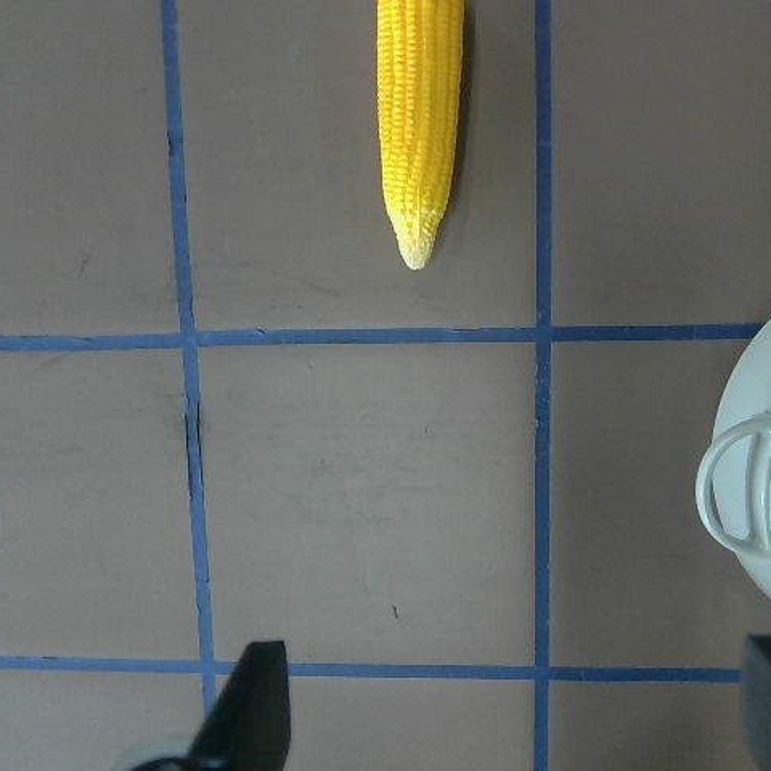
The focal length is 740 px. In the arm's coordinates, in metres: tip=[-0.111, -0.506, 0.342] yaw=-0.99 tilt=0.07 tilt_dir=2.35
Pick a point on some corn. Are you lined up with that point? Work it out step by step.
Corn: pixel (420, 31)
Going straight down, the gripper lands at: (505, 412)
Error right in the picture ~ -0.050 m
Error up in the picture ~ 0.232 m
Picture right, in the arm's axes = (cos(yaw), sin(yaw)) = (cos(-0.99), sin(-0.99)) = (0.549, -0.836)
Picture up, in the arm's axes = (-sin(yaw), cos(yaw)) = (0.836, 0.549)
Move = error right * picture right + error up * picture up = -0.050 * (0.549, -0.836) + 0.232 * (0.836, 0.549) = (0.167, 0.169) m
Goal = tip + move = (-0.111, -0.506) + (0.167, 0.169) = (0.056, -0.337) m
Length of the move = sqrt(0.167**2 + 0.169**2) = 0.238 m
Lined up (within 0.02 m)? 0.238 >= 0.02, so no
